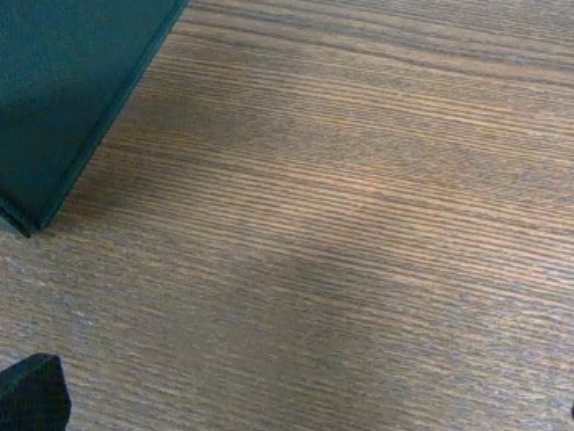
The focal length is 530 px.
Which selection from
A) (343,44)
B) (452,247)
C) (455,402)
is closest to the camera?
(455,402)

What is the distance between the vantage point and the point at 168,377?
0.607ft

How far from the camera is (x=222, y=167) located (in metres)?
0.222

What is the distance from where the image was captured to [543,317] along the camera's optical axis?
7.10 inches

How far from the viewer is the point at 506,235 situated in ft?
0.642

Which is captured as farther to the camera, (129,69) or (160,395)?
(129,69)

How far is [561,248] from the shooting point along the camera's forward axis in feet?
0.626

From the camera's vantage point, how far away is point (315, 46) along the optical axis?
24.8cm

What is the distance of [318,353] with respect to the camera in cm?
18.3

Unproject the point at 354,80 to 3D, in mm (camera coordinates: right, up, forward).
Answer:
(31, 61, 236)

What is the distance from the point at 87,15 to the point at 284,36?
0.091 metres

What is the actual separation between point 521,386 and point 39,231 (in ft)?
0.613

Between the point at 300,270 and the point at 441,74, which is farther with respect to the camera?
the point at 441,74

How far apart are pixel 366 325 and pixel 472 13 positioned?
0.163 metres

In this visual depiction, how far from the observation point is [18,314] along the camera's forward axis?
0.201m

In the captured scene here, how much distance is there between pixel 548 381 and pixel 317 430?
7.8cm

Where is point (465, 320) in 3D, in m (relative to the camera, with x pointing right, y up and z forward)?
(0.063, -0.037, 0.183)

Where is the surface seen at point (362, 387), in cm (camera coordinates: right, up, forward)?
(2.5, -5.7, 17.7)

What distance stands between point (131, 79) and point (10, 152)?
2.85 inches

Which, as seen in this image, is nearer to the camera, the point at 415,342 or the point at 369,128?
the point at 415,342

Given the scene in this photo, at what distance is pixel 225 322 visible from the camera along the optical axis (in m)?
0.192

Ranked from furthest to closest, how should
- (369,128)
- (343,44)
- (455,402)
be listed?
1. (343,44)
2. (369,128)
3. (455,402)

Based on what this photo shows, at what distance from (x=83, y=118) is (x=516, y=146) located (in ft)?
0.584
